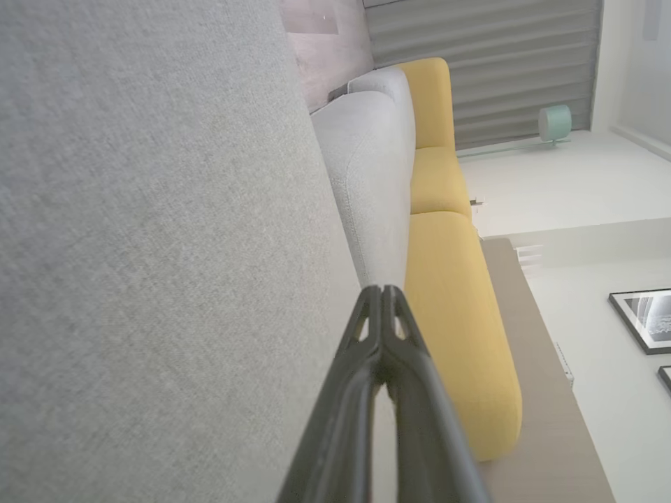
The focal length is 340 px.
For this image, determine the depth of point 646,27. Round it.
~8 feet
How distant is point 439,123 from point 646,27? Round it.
~6 feet
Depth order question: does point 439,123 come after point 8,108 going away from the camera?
Yes
